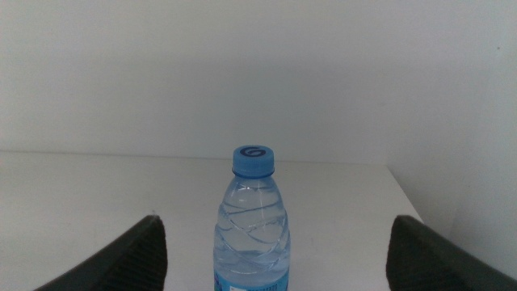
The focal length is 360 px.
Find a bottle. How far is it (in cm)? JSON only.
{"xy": [252, 238], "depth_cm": 26.9}
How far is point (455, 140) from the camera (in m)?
0.630
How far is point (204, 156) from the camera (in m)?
0.665
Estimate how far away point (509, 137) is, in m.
0.534
